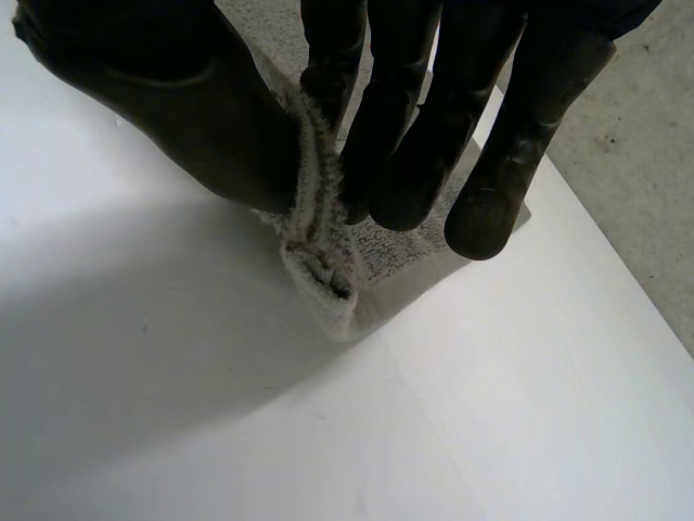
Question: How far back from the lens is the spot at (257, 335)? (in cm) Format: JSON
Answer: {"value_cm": 16.3}

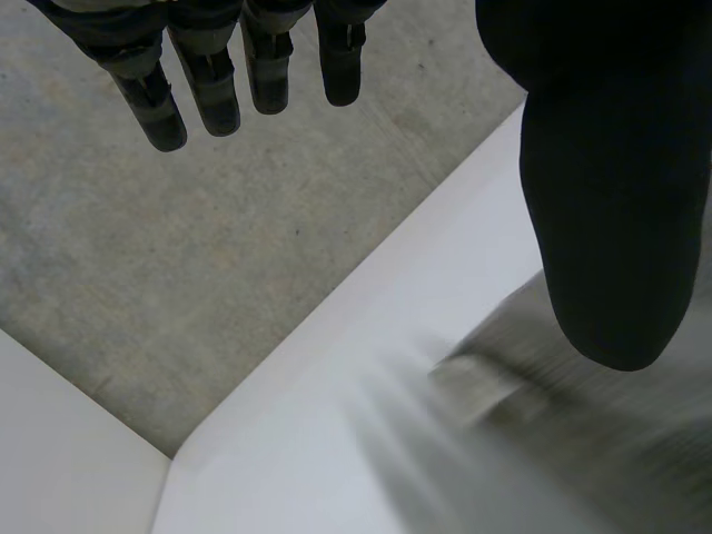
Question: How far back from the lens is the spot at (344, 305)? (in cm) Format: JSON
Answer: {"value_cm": 57.2}

